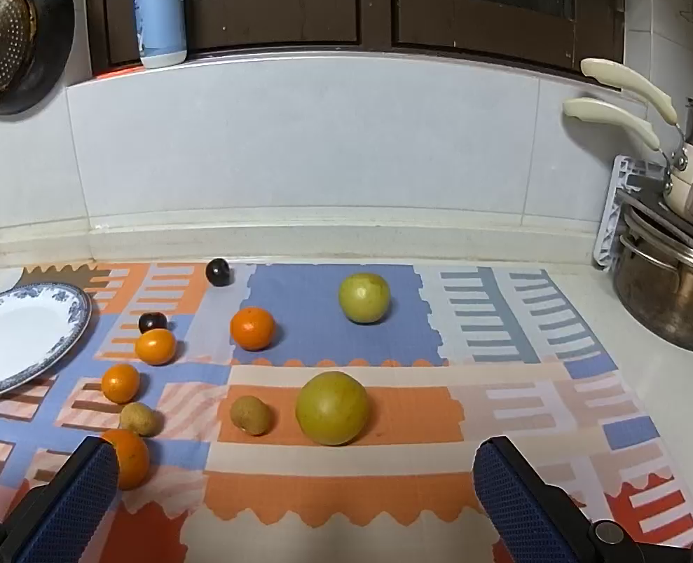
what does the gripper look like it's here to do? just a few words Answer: picking up or sorting fruit
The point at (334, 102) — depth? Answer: 46.1 centimeters
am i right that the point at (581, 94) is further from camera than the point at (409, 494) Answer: Yes
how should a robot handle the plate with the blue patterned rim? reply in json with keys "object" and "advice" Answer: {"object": "plate with blue patterned rim", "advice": "grip it gently by the rim, keep it level and set it down softly, since it could chip or break"}
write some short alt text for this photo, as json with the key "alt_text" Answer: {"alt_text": "a two-fingered gripper over a colourful patterned cloth on a kitchen counter, with round green, orange, brown and dark fruits scattered about, a plate at the left and pots at the right"}
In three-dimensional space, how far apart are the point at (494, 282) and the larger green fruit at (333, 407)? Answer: 29.7 centimeters
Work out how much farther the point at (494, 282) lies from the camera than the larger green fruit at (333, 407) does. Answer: 22.1 centimeters
